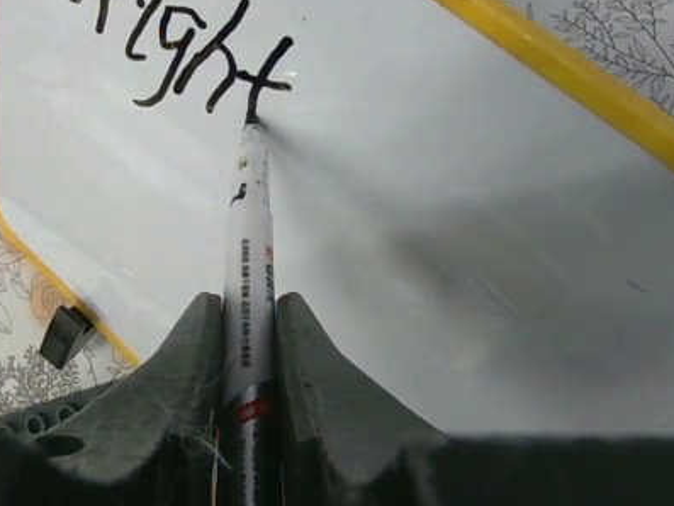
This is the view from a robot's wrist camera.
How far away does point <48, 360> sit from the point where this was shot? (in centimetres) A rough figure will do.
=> 33 centimetres
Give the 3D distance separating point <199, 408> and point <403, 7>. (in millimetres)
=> 90 millimetres
